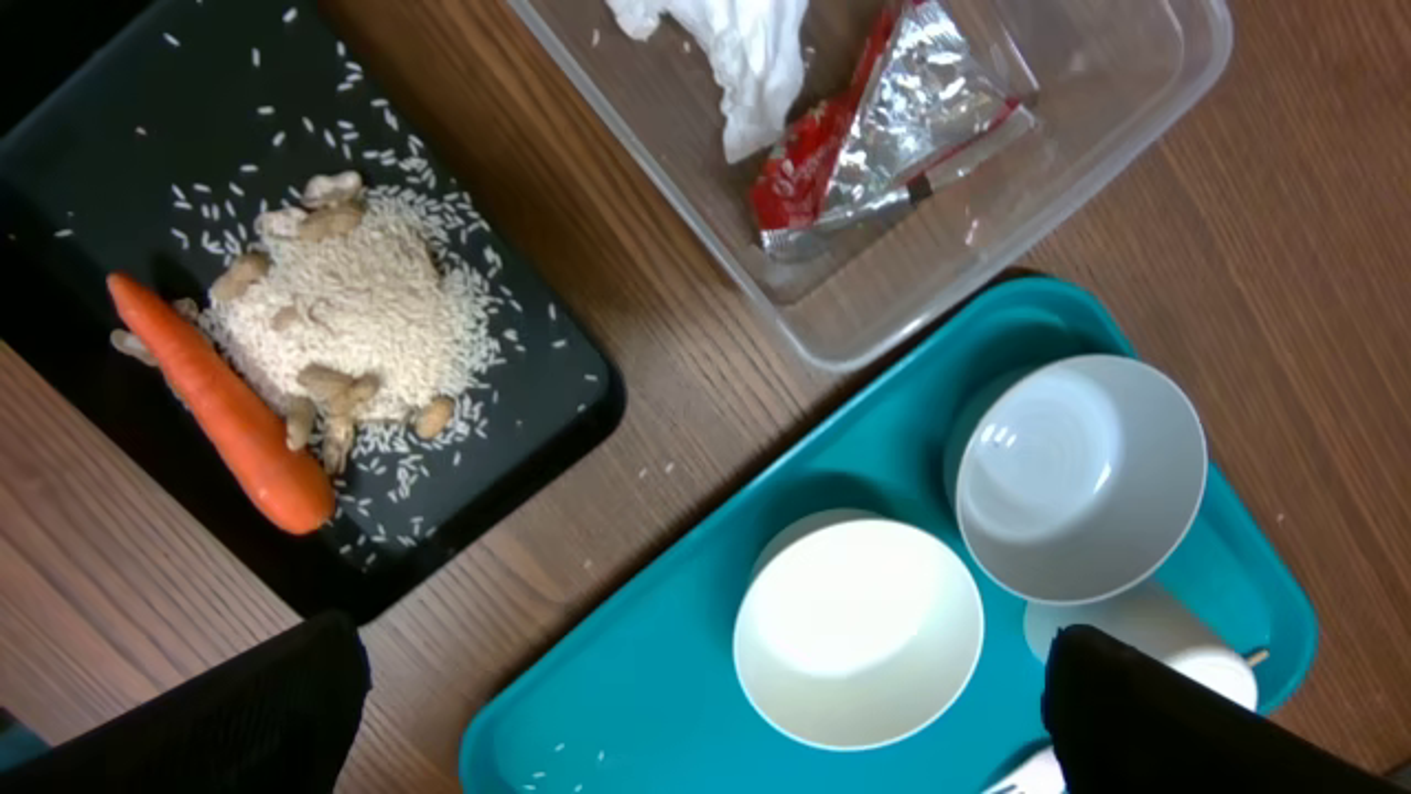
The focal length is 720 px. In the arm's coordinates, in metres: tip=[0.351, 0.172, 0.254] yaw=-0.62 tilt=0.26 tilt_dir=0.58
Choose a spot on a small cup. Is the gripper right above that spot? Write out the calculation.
Small cup: pixel (860, 625)
Going straight down, the gripper lands at: (655, 356)
Offset right in the image ≈ 0.107 m
Offset up in the image ≈ -0.143 m
Image right, in the arm's axes = (cos(yaw), sin(yaw)) = (cos(-0.62), sin(-0.62)) = (0.814, -0.581)
Image up, in the arm's axes = (-sin(yaw), cos(yaw)) = (0.581, 0.814)
Move = offset right * image right + offset up * image up = 0.107 * (0.814, -0.581) + (-0.143) * (0.581, 0.814) = (0.004, -0.179) m
Goal = tip + move = (0.351, 0.172) + (0.004, -0.179) = (0.355, -0.007) m
Length of the move = sqrt(0.004^2 + (-0.179)^2) = 0.179 m
Lined up (within 0.02 m)? 0.179 >= 0.02, so no
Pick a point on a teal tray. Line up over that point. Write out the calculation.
Teal tray: pixel (625, 717)
Going straight down, the gripper lands at: (655, 356)
Offset right in the image ≈ -0.018 m
Offset up in the image ≈ -0.198 m
Image right, in the arm's axes = (cos(yaw), sin(yaw)) = (cos(-0.62), sin(-0.62)) = (0.814, -0.581)
Image up, in the arm's axes = (-sin(yaw), cos(yaw)) = (0.581, 0.814)
Move = offset right * image right + offset up * image up = -0.018 * (0.814, -0.581) + (-0.198) * (0.581, 0.814) = (-0.130, -0.151) m
Goal = tip + move = (0.351, 0.172) + (-0.130, -0.151) = (0.221, 0.021) m
Length of the move = sqrt((-0.130)^2 + (-0.151)^2) = 0.199 m
Lined up to begin with (within 0.02 m)? 0.199 >= 0.02, so no
